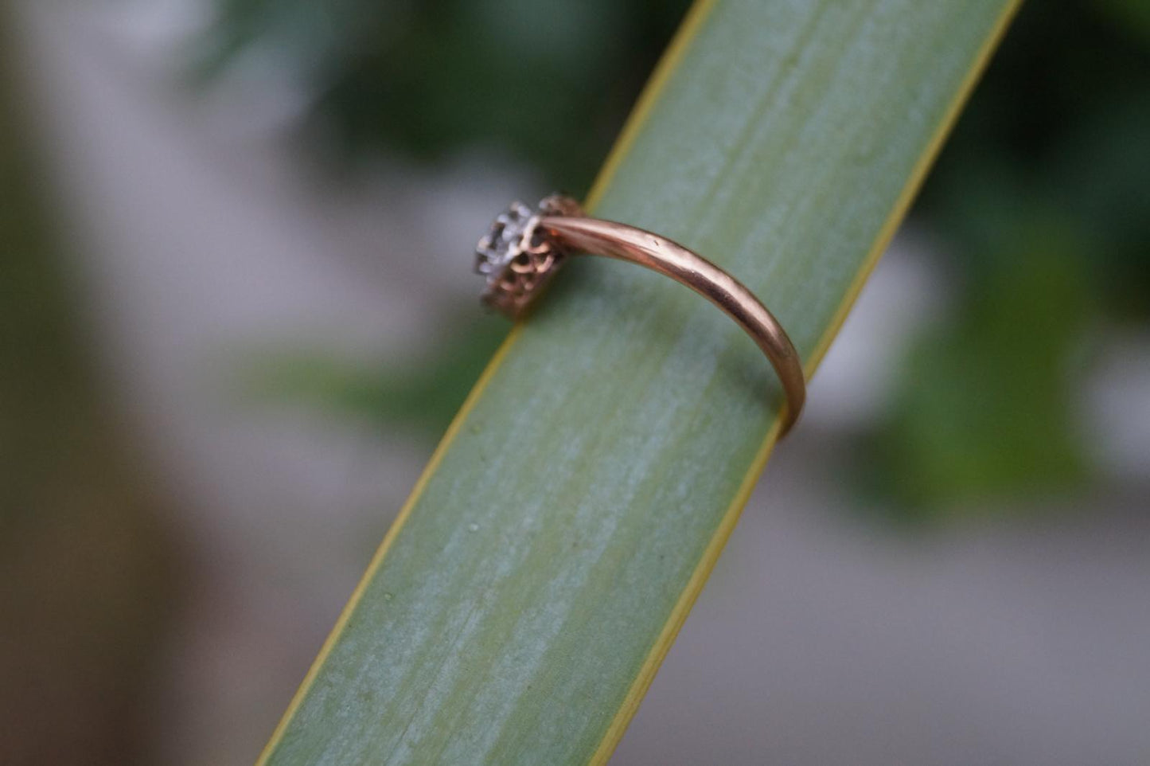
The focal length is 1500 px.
<question>So is the rose gold band at pixel [692, 279] further from the camera than 7 centimetres, would you say? Write 1 for yes and 0 for no.</question>
<answer>1</answer>
<question>depth from camera for the flower-shaped setting</question>
<answer>~10.3 centimetres</answer>
<question>How much distance separates the camera from the gold ring?</question>
<answer>~9.9 centimetres</answer>
<question>Depth reading at point [436, 531]?</question>
<answer>~9.4 centimetres</answer>
<question>Please estimate how far point [830, 107] lies from the gold ring at pixel [574, 233].</question>
<answer>~1.9 centimetres</answer>
